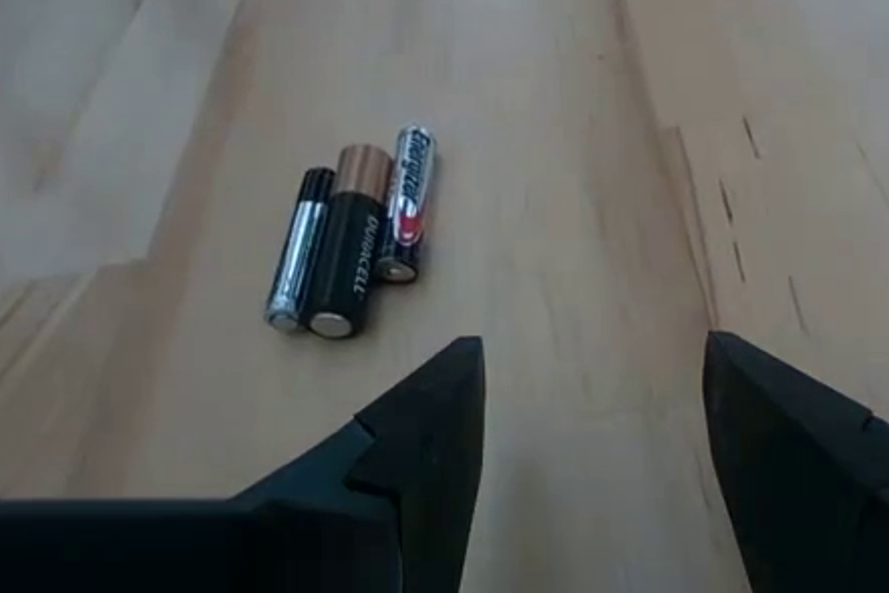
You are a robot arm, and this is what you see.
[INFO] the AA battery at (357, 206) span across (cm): 1.2
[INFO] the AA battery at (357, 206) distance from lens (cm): 15.2
